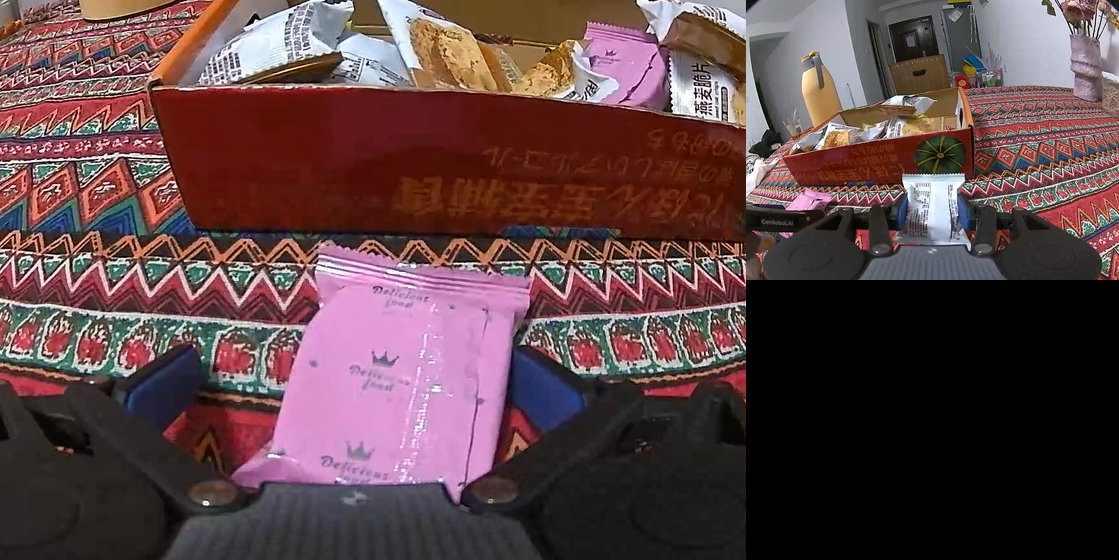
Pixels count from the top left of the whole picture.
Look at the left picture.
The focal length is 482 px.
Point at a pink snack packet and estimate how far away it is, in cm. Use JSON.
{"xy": [402, 377], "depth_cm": 12.8}
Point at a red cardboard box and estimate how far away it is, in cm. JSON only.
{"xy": [460, 184], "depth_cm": 17.2}
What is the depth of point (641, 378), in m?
0.145
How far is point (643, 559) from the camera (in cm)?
3.9
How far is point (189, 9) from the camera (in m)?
0.421
